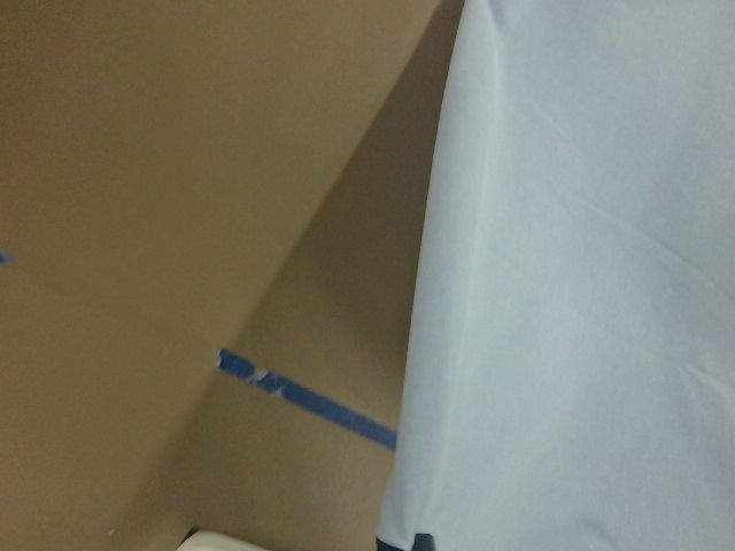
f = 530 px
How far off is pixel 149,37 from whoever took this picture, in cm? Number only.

23.3

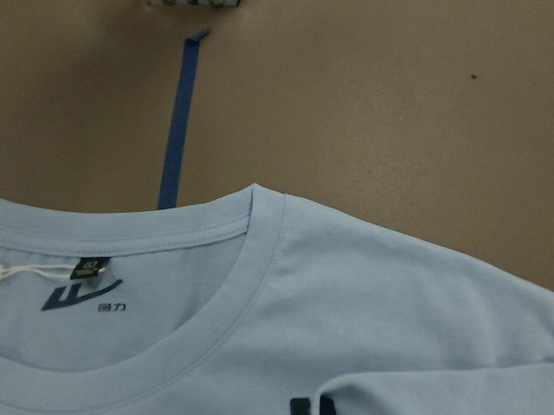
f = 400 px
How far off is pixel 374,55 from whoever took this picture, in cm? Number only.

26.8

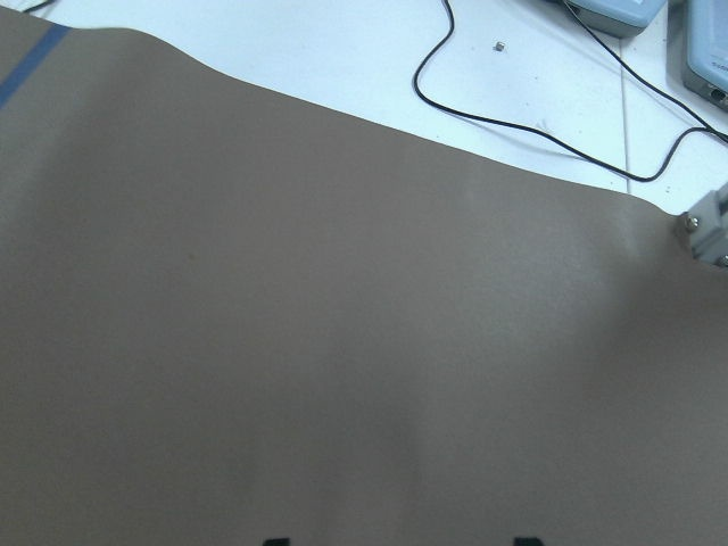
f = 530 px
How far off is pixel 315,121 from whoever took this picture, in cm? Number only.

29.2

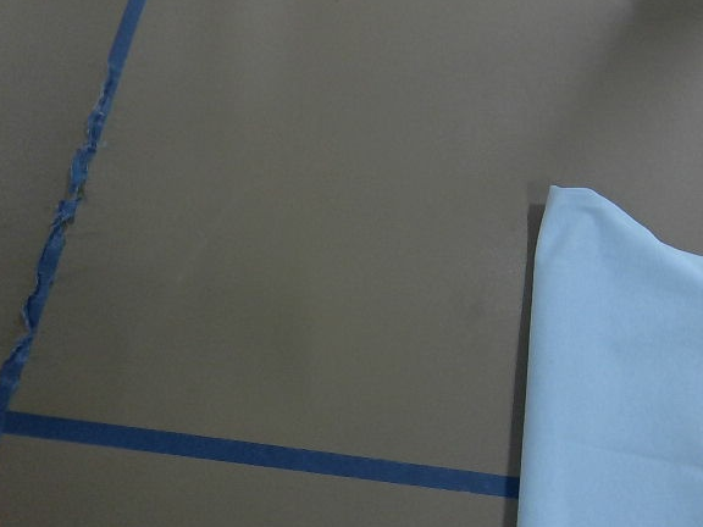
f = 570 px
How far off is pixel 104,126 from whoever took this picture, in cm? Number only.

32.0

